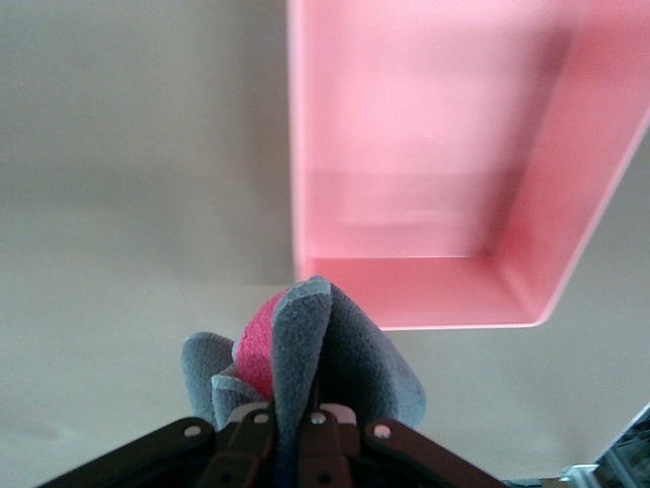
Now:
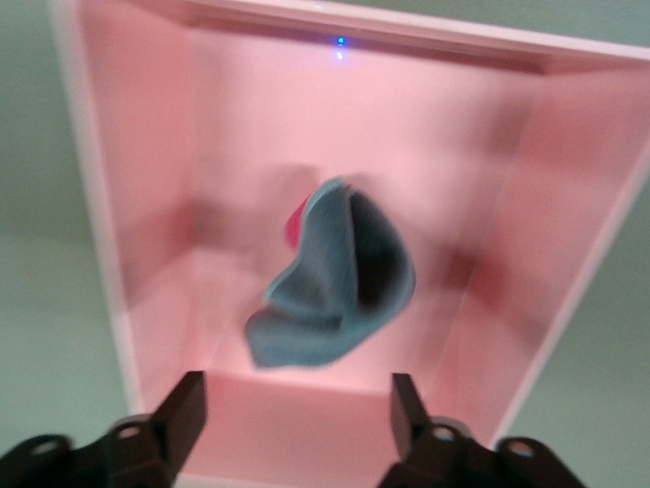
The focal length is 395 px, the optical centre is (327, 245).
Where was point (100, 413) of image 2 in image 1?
[216, 313]
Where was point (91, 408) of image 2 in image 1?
[209, 310]
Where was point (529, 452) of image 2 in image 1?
on the gripper
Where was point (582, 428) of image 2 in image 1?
[621, 266]
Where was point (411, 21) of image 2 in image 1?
out of view
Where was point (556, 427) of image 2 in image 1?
[599, 268]
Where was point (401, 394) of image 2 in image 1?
on the gripper
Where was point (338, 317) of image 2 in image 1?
moved
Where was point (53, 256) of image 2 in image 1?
[179, 168]
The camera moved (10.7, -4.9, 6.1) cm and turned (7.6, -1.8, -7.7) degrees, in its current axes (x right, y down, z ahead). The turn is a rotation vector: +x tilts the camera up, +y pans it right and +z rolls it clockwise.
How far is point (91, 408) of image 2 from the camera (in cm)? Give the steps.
Same point in image 1: (209, 310)
Lens distortion: small
With the camera's turn undone = (209, 310) rotated by (-7.6, 1.8, 7.7) degrees = (208, 348)
Disparity in x = 208 - 91 = 117 px
Pixels from centre = 208 - 327 = -119 px
Depth = (focal length · move right - pixels from centre · move ahead) / disparity = (395 · 10.7 - (-119) · 6.1) / 117 = (4226.5 - (-725.9)) / 117 = 4952.4 / 117 = 42.3 cm
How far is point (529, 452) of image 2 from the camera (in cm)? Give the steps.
Same point in image 1: it moves with the camera, so can't triangulate
Estimated depth ≈ 9.9 cm
